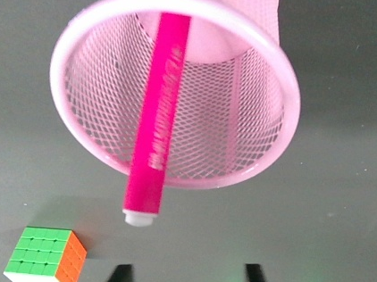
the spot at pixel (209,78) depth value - 0.21 m.
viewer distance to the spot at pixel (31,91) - 0.27 m.
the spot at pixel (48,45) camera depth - 0.23 m.
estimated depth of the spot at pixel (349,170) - 0.28 m.
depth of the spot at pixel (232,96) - 0.19 m.
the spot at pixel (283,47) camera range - 0.21 m.
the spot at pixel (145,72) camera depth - 0.19 m.
